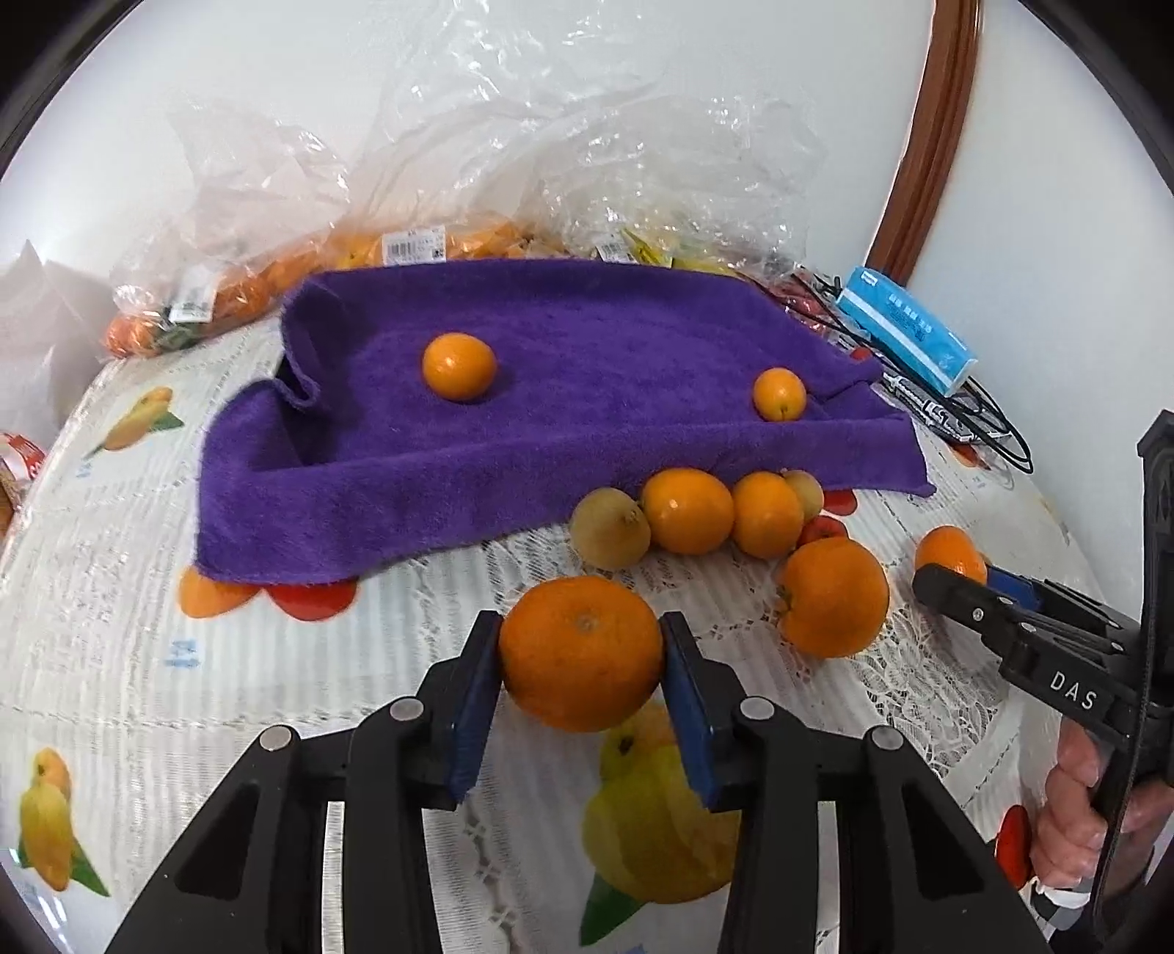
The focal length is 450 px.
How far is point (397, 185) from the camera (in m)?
0.241
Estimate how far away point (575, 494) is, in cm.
15.9
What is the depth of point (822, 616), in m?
0.127
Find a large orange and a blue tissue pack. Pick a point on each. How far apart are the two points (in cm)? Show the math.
Large orange: pixel (580, 647), depth ≈ 9.3 cm
Blue tissue pack: pixel (874, 303), depth ≈ 35.4 cm
Gap in the image plane ≈ 38.4 cm
Depth gap = 35.4 − 9.3 = 26.1 cm
Straight-line distance = √(gap in the image plane² + depth gap²) = √(38.4² + 26.1²) = 46.4 cm
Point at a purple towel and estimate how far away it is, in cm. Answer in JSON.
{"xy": [336, 468], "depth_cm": 12.6}
